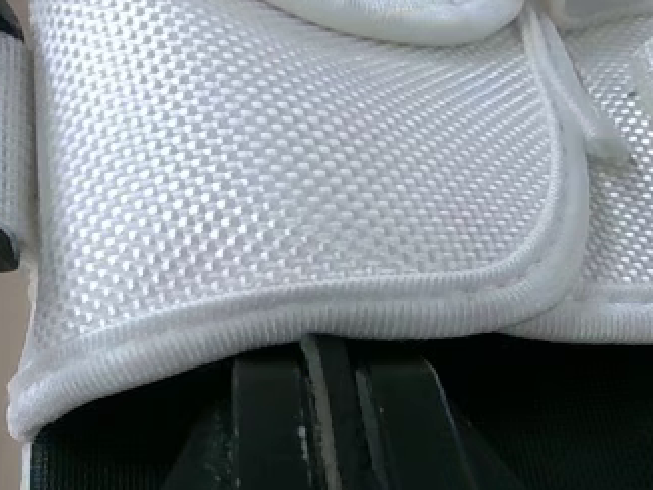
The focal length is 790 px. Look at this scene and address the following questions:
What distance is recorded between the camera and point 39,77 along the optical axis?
9.6cm

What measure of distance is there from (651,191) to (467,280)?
0.037 m

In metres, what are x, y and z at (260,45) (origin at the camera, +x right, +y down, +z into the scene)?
(-0.008, -0.025, 0.098)

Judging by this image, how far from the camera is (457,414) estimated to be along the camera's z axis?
7.6 centimetres

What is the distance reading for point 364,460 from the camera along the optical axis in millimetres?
66

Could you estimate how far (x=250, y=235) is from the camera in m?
0.084

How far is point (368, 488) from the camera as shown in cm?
6.4

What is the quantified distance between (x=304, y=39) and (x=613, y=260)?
0.158ft

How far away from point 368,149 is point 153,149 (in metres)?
0.025

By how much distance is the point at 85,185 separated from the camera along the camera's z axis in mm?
90

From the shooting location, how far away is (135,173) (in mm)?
89

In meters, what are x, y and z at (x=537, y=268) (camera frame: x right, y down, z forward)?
(0.024, 0.003, 0.094)

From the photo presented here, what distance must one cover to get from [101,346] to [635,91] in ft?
0.273

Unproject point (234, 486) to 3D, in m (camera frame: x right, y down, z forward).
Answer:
(-0.008, 0.020, 0.063)

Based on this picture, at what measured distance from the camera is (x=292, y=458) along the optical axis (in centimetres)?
6.5

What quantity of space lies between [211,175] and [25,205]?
0.022 m

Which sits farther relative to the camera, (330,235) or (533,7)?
(533,7)

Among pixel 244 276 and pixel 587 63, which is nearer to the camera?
pixel 244 276

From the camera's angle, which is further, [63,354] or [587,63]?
[587,63]

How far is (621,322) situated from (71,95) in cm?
7.2

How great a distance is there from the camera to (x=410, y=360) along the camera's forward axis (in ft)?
0.261
